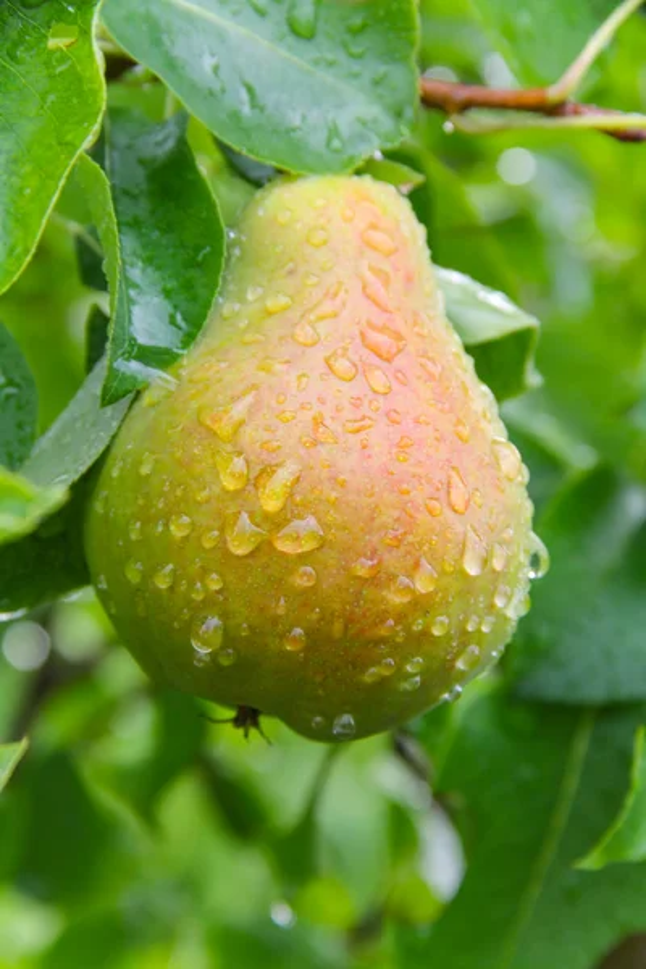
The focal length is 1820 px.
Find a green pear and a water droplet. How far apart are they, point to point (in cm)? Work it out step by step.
Green pear: pixel (315, 483), depth: about 29.4 cm
Water droplet: pixel (226, 417), depth: about 30.0 cm
Difference across the image: about 1.8 cm
Depth difference = 30.0 - 29.4 = 0.6 cm
Straight-line distance = sqrt(difference across the image^2 + depth difference^2) = sqrt(1.8^2 + 0.6^2) = 1.9 cm
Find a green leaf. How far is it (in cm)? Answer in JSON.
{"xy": [154, 244], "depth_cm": 31.7}
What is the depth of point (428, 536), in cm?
29.9
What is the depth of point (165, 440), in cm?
30.4
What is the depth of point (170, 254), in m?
0.315
